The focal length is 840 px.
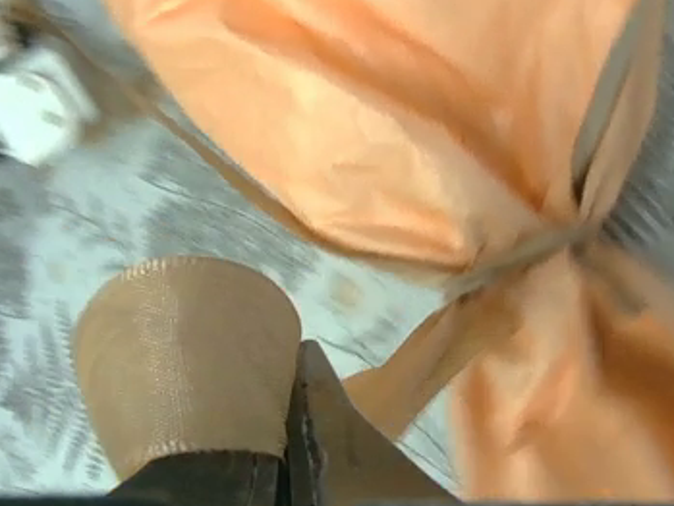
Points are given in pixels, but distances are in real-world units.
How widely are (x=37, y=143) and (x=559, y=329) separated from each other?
0.267 meters

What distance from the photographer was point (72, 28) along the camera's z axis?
0.504 meters

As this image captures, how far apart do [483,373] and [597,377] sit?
0.112 feet

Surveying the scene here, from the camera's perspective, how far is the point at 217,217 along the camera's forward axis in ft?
1.363

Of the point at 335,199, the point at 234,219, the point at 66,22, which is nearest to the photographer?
the point at 335,199

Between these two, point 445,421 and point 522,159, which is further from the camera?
point 445,421

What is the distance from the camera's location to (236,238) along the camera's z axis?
0.407 meters

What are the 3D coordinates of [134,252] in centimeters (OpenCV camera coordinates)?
(-11.1, -0.1, 45.0)

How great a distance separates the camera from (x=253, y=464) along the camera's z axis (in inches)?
3.46

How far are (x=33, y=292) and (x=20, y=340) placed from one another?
0.104 feet

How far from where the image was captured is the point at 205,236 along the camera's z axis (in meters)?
0.419

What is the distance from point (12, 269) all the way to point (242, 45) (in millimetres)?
297

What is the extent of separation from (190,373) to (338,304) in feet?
0.872

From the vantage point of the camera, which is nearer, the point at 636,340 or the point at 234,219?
the point at 636,340

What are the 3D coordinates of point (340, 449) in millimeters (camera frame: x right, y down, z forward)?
(0, 21, 92)

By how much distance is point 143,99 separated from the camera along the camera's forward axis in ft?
1.495

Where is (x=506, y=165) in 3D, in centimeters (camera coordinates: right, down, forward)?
(5.3, -2.8, 26.4)

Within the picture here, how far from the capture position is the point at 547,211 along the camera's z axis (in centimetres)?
25.6

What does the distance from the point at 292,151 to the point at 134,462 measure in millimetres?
202

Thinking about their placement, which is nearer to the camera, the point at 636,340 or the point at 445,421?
the point at 636,340

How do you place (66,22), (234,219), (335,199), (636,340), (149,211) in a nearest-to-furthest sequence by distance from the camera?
(636,340) < (335,199) < (234,219) < (149,211) < (66,22)

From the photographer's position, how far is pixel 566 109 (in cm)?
24.8

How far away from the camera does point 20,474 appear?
49.6 cm
